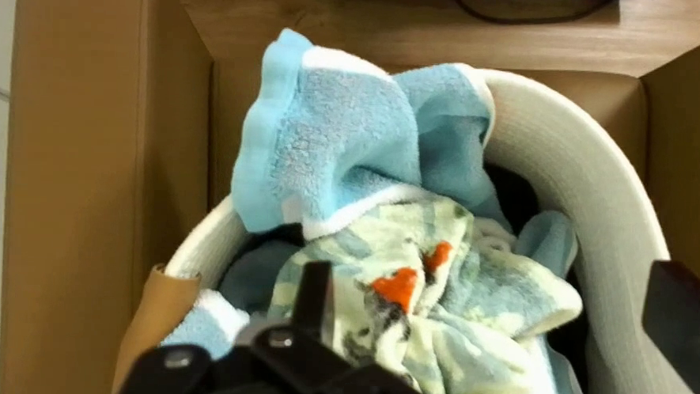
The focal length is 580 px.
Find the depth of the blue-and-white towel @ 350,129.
34.2 cm.
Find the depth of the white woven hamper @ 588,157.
37.8 cm.
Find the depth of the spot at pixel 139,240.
45.1 cm.
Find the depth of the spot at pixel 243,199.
34.5 cm.
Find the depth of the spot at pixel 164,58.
50.4 cm.
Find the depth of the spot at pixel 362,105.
34.4 cm.
